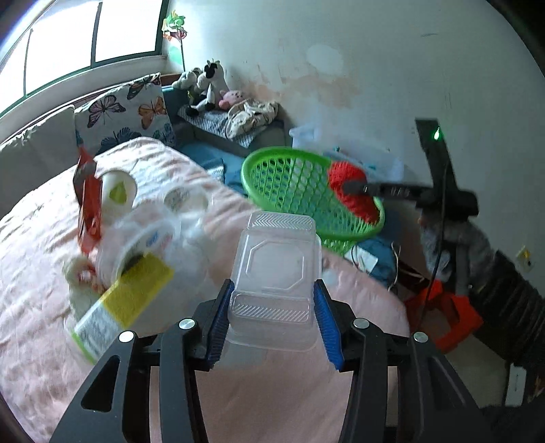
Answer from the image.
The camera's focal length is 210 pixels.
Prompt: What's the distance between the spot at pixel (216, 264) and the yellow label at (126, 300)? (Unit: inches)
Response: ~4.4 in

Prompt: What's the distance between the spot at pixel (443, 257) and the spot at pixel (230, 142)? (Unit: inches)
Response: ~41.8 in

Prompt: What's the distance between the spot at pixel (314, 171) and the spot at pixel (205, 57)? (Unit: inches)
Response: ~52.6 in

